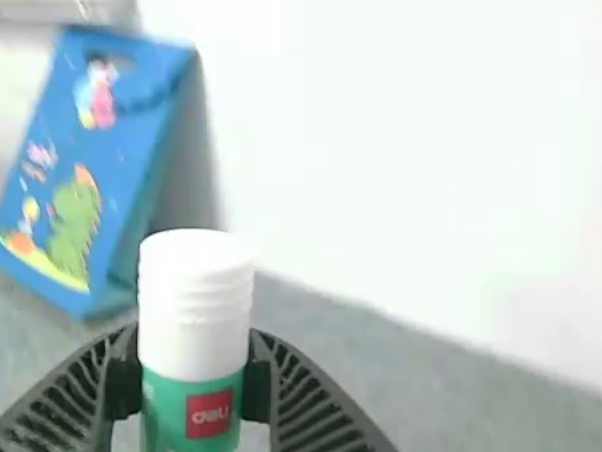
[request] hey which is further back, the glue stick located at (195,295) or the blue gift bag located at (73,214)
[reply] blue gift bag
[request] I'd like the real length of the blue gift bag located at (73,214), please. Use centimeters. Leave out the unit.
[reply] 26.5
